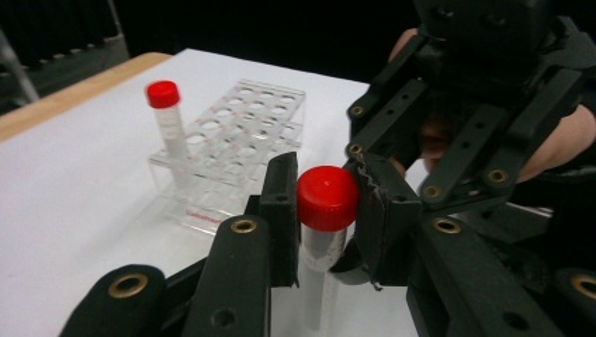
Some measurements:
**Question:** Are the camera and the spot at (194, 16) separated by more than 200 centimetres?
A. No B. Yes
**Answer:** A. No

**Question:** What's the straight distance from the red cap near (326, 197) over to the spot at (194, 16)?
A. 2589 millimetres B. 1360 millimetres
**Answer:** B. 1360 millimetres

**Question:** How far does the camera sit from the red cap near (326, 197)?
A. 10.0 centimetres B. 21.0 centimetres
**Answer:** A. 10.0 centimetres

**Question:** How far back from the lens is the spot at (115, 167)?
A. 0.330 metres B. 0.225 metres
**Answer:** A. 0.330 metres

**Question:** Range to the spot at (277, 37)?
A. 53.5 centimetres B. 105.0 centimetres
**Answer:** B. 105.0 centimetres

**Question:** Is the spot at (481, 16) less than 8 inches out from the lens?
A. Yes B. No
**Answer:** A. Yes

